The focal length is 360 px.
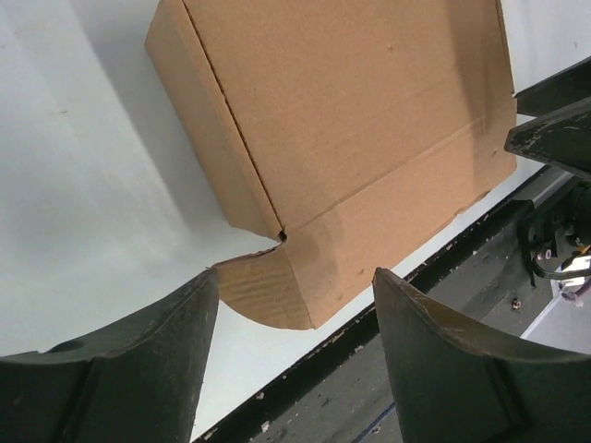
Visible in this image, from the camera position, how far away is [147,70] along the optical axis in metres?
0.156

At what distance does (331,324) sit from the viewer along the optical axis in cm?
23.2

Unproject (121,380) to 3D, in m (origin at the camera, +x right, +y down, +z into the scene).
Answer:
(-0.034, 0.029, 0.069)

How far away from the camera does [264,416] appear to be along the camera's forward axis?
0.694 ft

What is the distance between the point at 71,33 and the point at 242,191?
0.092 metres

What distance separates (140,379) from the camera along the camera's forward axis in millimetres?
78

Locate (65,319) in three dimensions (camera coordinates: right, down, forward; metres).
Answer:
(-0.097, 0.038, 0.152)

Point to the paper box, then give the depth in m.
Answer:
(351, 121), 0.155 m

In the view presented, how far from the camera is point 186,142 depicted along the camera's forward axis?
169 millimetres

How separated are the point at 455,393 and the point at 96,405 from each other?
2.67 inches

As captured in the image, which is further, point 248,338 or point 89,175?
point 248,338

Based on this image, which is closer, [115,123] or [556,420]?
[556,420]

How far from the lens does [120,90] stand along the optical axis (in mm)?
152

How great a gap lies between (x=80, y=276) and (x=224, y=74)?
0.339 feet

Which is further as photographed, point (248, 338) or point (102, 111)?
point (248, 338)

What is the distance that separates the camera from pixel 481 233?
311 mm

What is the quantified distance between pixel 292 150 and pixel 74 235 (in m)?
0.097

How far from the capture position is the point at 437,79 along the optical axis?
0.180 meters
